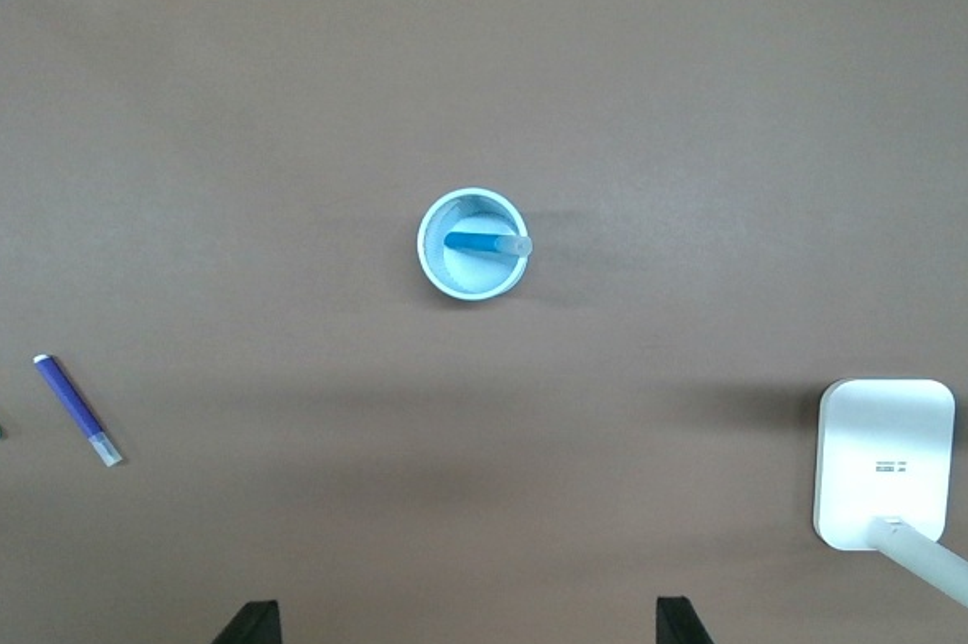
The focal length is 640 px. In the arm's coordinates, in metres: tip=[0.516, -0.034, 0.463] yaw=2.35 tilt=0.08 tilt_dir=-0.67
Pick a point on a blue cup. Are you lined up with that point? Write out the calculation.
Blue cup: at (437, 271)
Where the gripper would land: (534, 379)
Offset right in the image ≈ -0.080 m
Offset up in the image ≈ 0.103 m
Image right, in the arm's axes = (cos(yaw), sin(yaw)) = (cos(2.35), sin(2.35)) = (-0.703, 0.711)
Image up, in the arm's axes = (-sin(yaw), cos(yaw)) = (-0.711, -0.703)
Move = offset right × image right + offset up × image up = -0.080 × (-0.703, 0.711) + 0.103 × (-0.711, -0.703) = (-0.017, -0.129) m
New position = tip + move = (0.516, -0.034) + (-0.017, -0.129) = (0.499, -0.163) m
Length of the move = √((-0.017)² + (-0.129)²) = 0.130 m
Lined up (within 0.02 m)? 0.130 ≥ 0.02, so no
